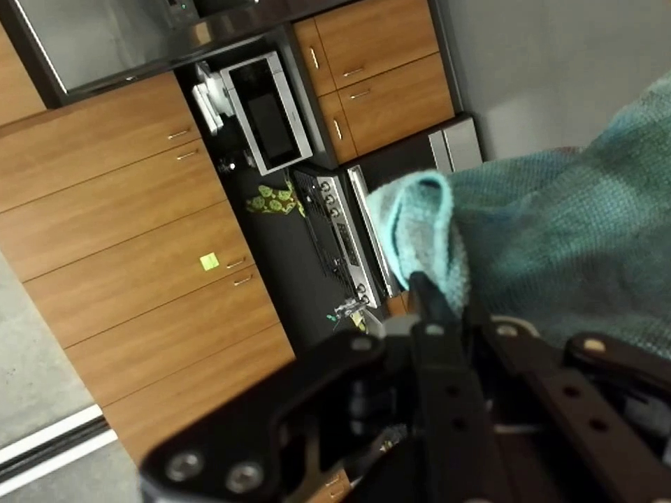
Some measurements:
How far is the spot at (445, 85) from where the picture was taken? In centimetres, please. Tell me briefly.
The spot at (445, 85) appears at a camera distance of 263.7 centimetres.
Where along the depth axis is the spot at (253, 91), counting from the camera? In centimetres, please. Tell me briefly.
From the lens, the spot at (253, 91) is about 251.0 centimetres away.
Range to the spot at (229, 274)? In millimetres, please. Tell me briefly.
Along the camera's viewing axis, the spot at (229, 274) is 2819 millimetres out.
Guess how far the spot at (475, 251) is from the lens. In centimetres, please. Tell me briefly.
From where the picture was taken, the spot at (475, 251) is about 17.6 centimetres away.
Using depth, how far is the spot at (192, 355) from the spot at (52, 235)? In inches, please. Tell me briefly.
Going straight from the spot at (192, 355) to the spot at (52, 235) covers 36.9 inches.
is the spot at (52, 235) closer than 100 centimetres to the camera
nope
